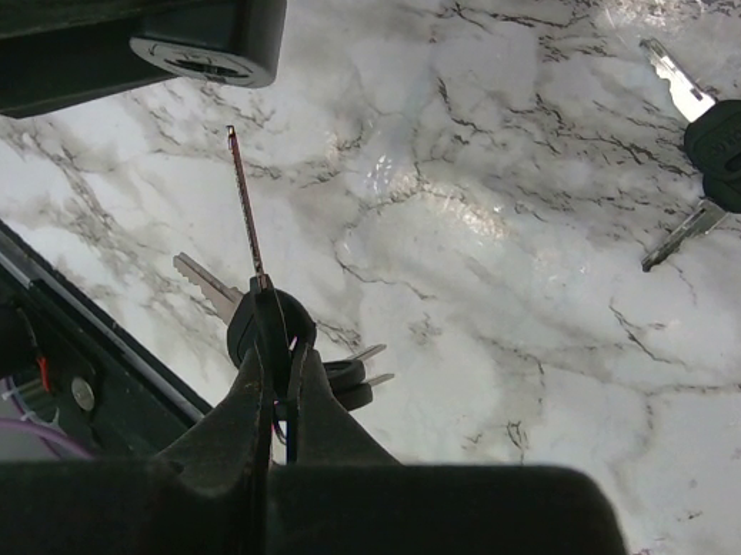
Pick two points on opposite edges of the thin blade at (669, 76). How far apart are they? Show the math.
Physical size ≈ 3.0 cm
Edges: (639, 45), (703, 113)
Apparent size = √((703 − 639)² + (113 − 45)²) = 93 px
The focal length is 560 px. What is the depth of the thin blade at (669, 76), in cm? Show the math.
Depth = focal length × physical size / apparent size = 560 × 3.0 / 93 = 18.1 cm
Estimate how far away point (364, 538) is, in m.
0.031
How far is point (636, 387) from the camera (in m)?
0.216
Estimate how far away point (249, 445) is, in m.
0.084
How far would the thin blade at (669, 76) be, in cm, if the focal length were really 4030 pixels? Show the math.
Depth = focal length × physical size / apparent size = 4030 × 3.0 / 93 = 130.0 cm
